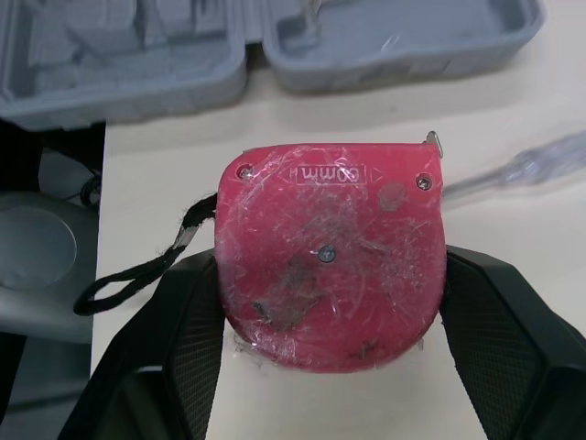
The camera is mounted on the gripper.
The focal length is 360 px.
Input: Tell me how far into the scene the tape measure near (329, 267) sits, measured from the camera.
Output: 8.5 centimetres
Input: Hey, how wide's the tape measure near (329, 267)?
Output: 5.5 centimetres
